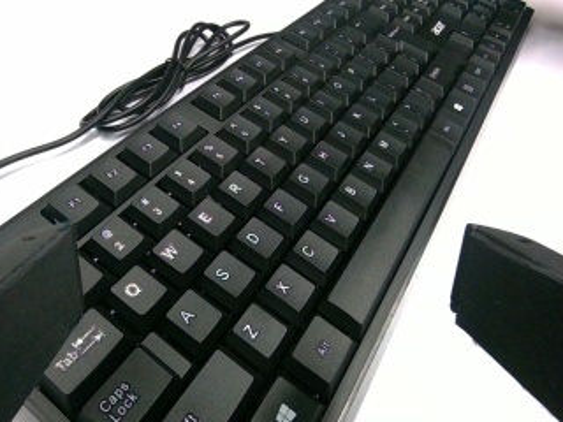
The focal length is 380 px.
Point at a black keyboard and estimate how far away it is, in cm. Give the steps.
Pixel: (254, 213)
Edges: (186, 97), (371, 361)
Size in the image = √((371 − 186)² + (361 − 97)²) = 322 px
Real size ≈ 13.8 cm
Depth = focal length × real size ÷ size in the image = 380 × 13.8 ÷ 322 = 16.3 cm
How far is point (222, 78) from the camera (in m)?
0.198
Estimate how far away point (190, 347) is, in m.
0.118
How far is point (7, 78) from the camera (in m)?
0.208
